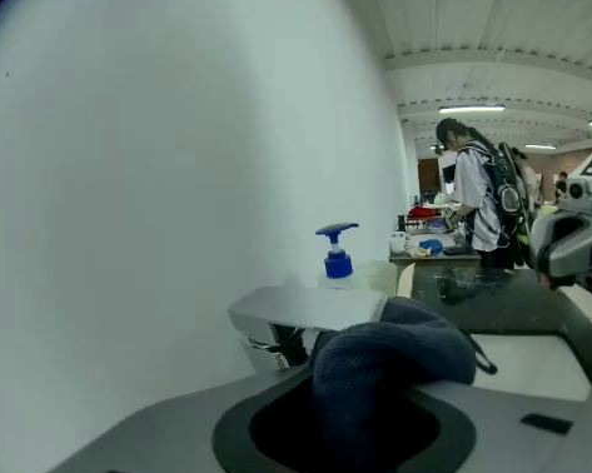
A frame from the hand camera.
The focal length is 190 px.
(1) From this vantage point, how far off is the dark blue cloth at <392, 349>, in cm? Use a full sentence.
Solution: From the viewpoint of this photo, the dark blue cloth at <392, 349> is 7 centimeters away.
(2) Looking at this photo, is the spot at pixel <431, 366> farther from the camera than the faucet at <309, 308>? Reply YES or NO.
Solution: NO.
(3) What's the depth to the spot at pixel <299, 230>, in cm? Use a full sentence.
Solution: In camera coordinates, the spot at pixel <299, 230> has a depth of 29 centimeters.
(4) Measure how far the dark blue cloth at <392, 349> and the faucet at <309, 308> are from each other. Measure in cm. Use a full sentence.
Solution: The segment joining the dark blue cloth at <392, 349> and the faucet at <309, 308> has a length of 5 centimeters.
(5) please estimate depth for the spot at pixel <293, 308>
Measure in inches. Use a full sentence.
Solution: Seen from the camera, the spot at pixel <293, 308> lies at a depth of 4 inches.
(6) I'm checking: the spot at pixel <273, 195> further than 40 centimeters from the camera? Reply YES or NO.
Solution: NO.
